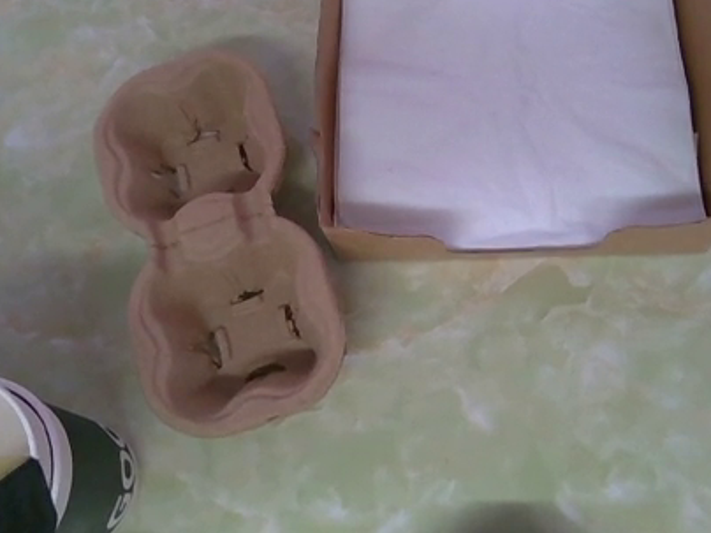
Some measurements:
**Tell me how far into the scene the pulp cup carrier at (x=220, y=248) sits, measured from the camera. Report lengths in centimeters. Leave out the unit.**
36.3

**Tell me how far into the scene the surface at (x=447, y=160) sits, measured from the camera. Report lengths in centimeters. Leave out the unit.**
38.6

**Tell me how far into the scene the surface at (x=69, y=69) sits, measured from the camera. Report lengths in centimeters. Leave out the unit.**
47.3

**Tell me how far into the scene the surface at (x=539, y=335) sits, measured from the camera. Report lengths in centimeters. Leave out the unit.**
37.4

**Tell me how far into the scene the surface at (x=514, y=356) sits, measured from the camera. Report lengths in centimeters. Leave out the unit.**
37.4

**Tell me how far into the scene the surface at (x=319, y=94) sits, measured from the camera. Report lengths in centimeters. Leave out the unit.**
37.9

